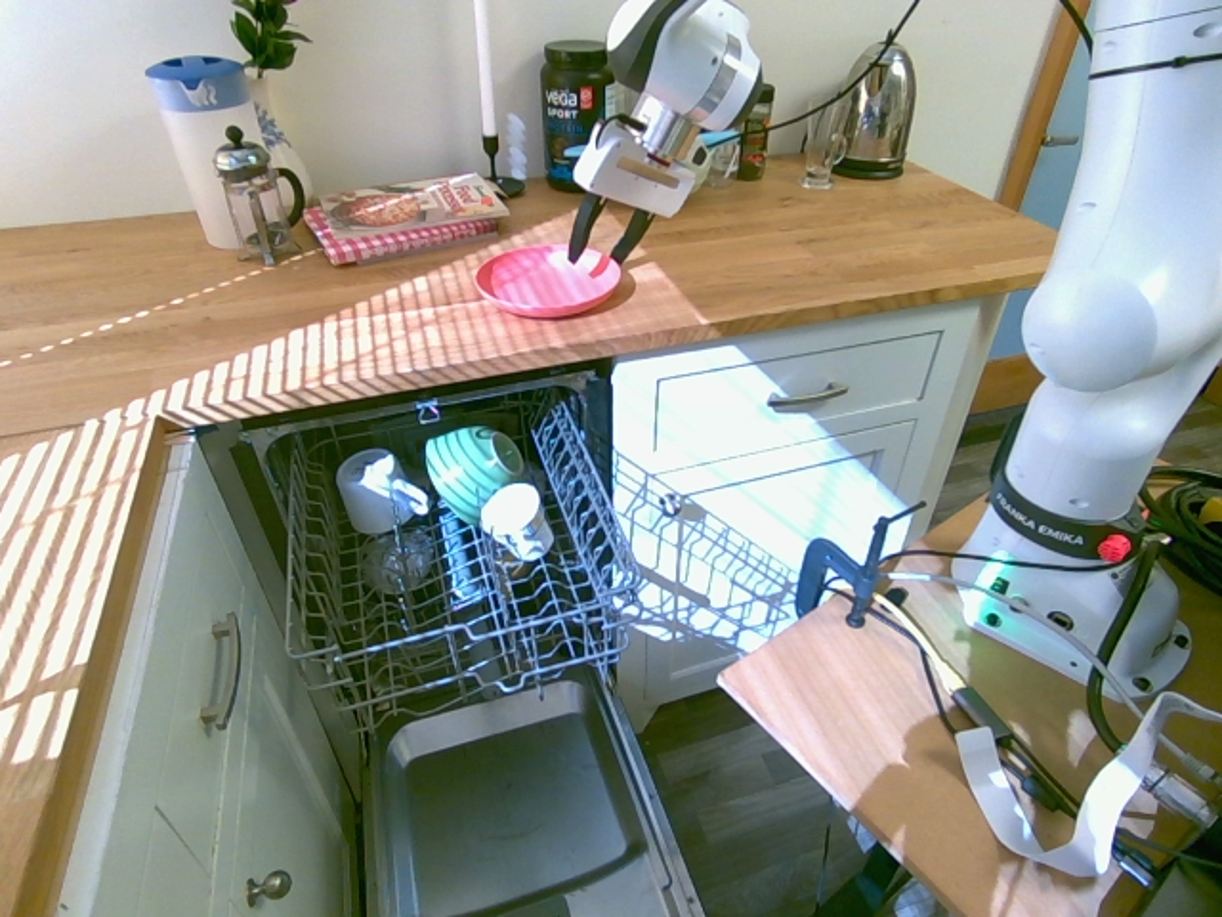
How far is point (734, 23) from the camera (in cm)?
84.1
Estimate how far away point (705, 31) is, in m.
0.793
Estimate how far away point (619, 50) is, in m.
0.790
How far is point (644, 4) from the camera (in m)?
0.762
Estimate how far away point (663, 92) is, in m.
0.821
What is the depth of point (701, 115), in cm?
84.3
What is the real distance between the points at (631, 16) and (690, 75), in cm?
8.4
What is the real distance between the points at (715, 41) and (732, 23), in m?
0.066
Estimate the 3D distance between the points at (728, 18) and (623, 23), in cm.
14.2
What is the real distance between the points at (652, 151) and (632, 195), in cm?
5.9
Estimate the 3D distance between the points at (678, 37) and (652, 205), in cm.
25.4
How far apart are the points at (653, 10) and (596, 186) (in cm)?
21.4
